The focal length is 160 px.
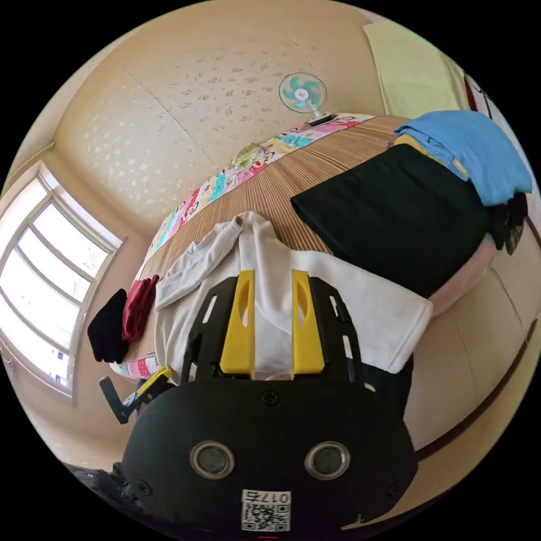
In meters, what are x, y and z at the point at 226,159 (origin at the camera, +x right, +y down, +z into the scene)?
(-0.466, -1.225, 1.375)

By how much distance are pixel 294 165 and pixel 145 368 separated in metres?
1.126

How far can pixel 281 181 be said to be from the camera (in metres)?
0.620

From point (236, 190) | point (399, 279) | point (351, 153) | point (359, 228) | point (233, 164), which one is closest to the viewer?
point (399, 279)

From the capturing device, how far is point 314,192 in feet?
1.230

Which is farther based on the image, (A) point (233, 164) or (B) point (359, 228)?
(A) point (233, 164)

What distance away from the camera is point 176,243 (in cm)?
92.3

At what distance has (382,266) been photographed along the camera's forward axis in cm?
21.3

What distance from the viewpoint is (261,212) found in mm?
559

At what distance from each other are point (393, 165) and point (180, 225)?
4.458 ft

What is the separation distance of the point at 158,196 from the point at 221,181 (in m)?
0.998

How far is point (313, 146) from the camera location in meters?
0.696

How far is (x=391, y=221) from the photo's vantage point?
0.769ft

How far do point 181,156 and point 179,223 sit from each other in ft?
2.784

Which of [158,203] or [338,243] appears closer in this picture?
[338,243]

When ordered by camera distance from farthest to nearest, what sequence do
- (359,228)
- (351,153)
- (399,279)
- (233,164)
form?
(233,164) → (351,153) → (359,228) → (399,279)

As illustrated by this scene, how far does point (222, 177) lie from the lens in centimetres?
126.8

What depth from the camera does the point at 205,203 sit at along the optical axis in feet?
3.403

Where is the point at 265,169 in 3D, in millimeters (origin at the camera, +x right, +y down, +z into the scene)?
(-30, -618, 805)

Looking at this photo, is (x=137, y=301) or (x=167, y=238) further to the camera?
(x=167, y=238)

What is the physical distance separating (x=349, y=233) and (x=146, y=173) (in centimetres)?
216.0

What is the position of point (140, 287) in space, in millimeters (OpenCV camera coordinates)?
(-688, 63, 664)

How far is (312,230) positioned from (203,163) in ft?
5.524
